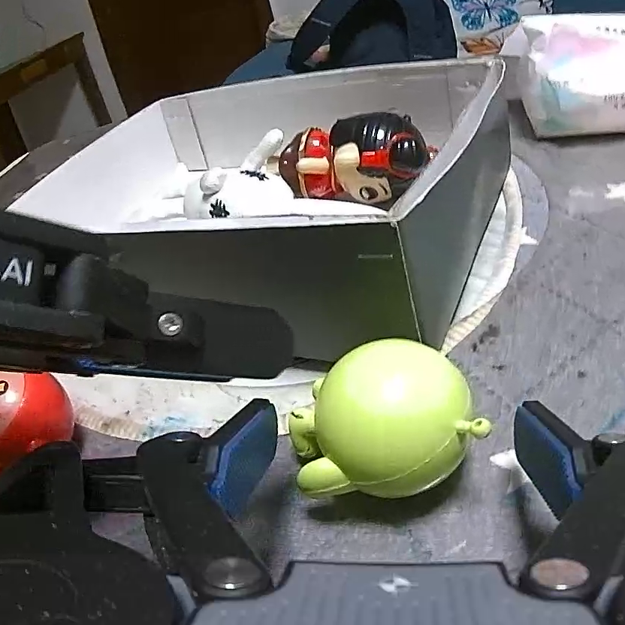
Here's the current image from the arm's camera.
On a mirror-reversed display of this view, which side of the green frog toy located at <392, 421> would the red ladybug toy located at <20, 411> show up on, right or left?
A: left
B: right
B

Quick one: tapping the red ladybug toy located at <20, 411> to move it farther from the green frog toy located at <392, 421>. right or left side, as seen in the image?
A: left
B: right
B

